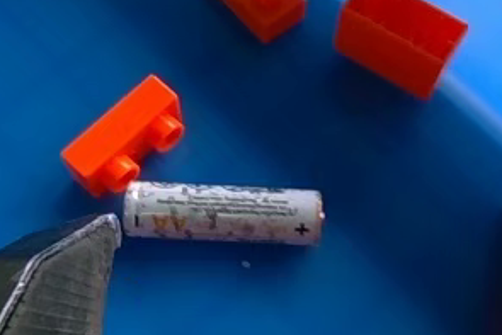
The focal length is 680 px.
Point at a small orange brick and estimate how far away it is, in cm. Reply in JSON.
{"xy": [121, 136], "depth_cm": 15.9}
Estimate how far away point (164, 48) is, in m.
0.186
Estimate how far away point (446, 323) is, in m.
0.160
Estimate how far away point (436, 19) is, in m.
0.168
